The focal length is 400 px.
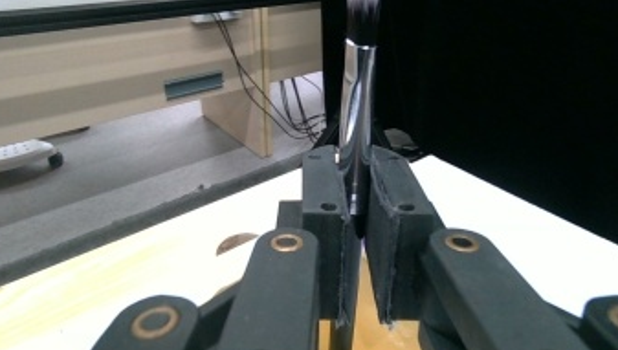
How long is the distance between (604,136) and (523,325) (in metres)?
1.085

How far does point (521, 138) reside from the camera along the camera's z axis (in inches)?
42.50

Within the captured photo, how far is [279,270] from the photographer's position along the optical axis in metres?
0.064

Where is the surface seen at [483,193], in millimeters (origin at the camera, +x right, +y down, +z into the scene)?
(182, 19, 416)

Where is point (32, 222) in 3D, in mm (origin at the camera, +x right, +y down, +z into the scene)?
(-935, 161, 1349)

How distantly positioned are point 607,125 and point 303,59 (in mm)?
1067

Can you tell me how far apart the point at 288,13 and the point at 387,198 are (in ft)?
4.986

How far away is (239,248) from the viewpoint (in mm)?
342

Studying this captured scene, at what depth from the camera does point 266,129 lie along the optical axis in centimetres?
165.1

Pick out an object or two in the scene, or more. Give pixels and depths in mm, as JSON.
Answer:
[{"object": "slim makeup brush", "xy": [358, 83], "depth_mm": 89}]

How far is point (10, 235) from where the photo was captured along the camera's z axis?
1.290 metres

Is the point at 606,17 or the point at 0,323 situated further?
the point at 606,17

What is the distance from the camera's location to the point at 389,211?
3.14 inches

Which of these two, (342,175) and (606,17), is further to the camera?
(606,17)

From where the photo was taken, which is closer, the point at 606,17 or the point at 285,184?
the point at 285,184

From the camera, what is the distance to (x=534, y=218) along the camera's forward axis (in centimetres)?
37.9

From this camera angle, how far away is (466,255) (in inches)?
2.67

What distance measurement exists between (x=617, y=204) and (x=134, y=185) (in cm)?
152.1
